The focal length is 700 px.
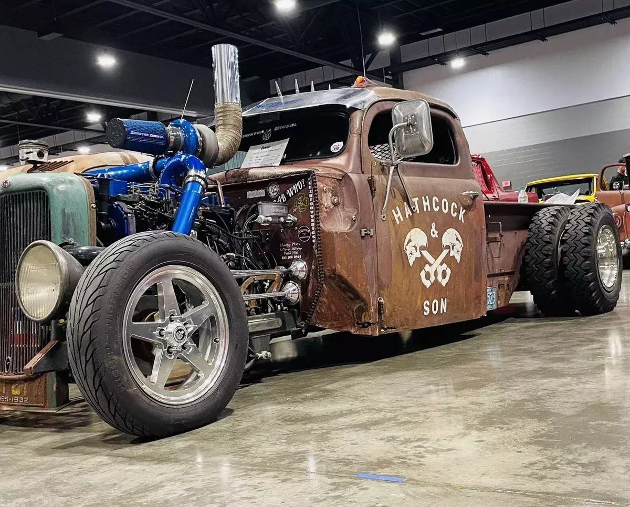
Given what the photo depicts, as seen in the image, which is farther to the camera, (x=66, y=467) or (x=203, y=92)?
(x=203, y=92)

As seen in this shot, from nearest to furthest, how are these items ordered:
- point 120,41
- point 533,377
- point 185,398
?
point 185,398
point 533,377
point 120,41

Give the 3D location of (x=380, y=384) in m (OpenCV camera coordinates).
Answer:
(0.36, 0.71, 3.78)

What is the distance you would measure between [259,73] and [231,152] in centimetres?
1590

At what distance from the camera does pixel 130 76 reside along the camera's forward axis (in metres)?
15.9

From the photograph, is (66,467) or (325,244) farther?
(325,244)

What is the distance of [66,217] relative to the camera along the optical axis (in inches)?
130

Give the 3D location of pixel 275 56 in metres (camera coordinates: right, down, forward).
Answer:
(-1.07, -5.37, 19.05)

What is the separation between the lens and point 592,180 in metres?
14.2

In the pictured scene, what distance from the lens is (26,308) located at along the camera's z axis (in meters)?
3.13

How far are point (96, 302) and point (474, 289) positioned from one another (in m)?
3.11

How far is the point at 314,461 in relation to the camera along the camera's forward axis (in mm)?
2428

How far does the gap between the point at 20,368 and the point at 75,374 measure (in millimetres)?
612

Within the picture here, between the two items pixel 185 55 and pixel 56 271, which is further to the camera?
pixel 185 55

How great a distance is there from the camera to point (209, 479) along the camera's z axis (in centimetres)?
229

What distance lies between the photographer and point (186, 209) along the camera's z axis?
11.9 ft

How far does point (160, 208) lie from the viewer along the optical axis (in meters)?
3.87

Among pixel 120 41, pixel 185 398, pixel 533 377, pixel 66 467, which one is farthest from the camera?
pixel 120 41

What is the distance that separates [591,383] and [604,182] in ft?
36.3

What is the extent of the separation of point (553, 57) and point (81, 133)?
1549cm

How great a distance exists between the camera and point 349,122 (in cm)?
456

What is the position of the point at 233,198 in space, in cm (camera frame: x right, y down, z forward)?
(-52, -35, 451)

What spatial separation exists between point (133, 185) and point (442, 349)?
94.6 inches
